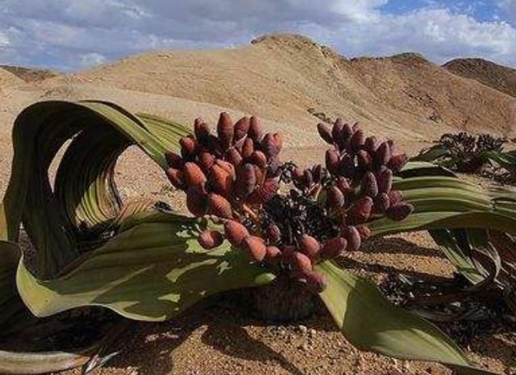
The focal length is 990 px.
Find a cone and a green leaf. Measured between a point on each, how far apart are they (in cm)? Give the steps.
Cone: at (225, 131), depth ≈ 161.5 cm
Green leaf: at (145, 272), depth ≈ 157.7 cm
Offset across the image ≈ 25.8 cm
Depth offset = 161.5 - 157.7 = 3.8 cm
Total distance = √(offset across the image² + depth offset²) = √(25.8² + 3.8²) = 26.1 cm
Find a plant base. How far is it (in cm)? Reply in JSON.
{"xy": [282, 301], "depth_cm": 168.2}
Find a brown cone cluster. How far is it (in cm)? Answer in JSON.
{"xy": [296, 214], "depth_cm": 159.3}
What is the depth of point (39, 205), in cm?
183.2
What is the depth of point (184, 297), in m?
1.553
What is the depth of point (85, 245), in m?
1.896
